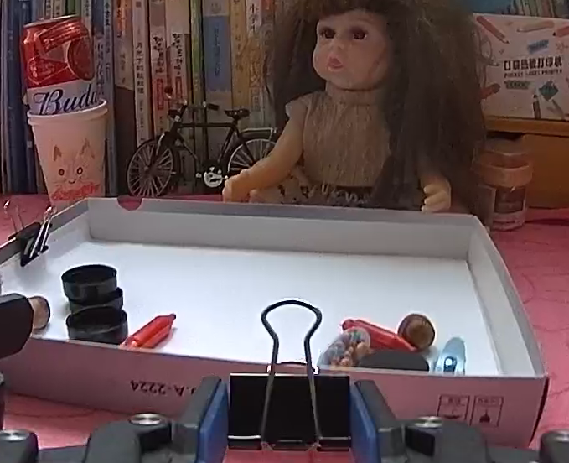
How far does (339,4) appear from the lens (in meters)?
0.456

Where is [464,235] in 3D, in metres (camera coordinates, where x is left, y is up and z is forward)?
(-0.129, -0.002, 0.437)

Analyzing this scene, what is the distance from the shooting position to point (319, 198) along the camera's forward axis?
0.526m

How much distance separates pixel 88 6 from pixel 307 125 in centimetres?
27.4

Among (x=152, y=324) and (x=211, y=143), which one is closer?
(x=152, y=324)

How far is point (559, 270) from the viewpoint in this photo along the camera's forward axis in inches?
17.05

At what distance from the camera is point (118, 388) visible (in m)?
0.255

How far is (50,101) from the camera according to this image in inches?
20.83

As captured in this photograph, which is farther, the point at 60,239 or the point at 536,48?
the point at 536,48

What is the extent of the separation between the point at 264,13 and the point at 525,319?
42.6cm

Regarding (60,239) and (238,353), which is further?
(60,239)

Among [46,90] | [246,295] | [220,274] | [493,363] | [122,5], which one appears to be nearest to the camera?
[493,363]

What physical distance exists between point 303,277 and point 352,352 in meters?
0.119

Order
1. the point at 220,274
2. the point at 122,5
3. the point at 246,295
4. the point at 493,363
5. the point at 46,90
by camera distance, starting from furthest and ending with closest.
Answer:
the point at 122,5 → the point at 46,90 → the point at 220,274 → the point at 246,295 → the point at 493,363

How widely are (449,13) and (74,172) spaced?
1.180 ft

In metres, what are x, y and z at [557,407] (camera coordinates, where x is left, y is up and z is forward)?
(-0.128, -0.082, 0.266)

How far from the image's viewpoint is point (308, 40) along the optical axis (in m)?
0.498

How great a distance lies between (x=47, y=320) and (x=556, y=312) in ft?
1.007

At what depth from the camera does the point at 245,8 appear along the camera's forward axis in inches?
23.52

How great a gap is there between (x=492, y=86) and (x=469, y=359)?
32.6 cm

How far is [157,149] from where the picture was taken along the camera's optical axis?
61.4cm

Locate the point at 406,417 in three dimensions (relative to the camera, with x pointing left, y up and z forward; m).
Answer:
(-0.049, -0.074, 0.237)

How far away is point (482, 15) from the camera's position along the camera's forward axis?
0.532 m
